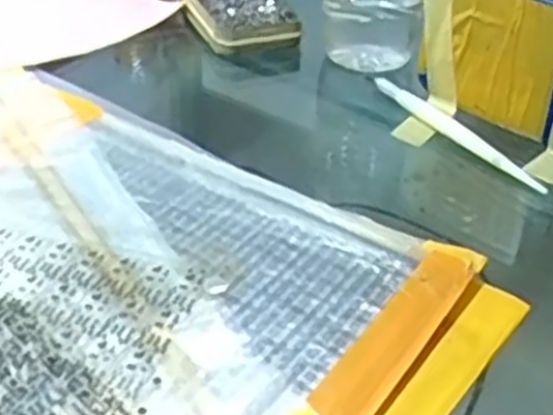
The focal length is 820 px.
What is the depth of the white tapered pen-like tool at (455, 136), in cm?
45.0
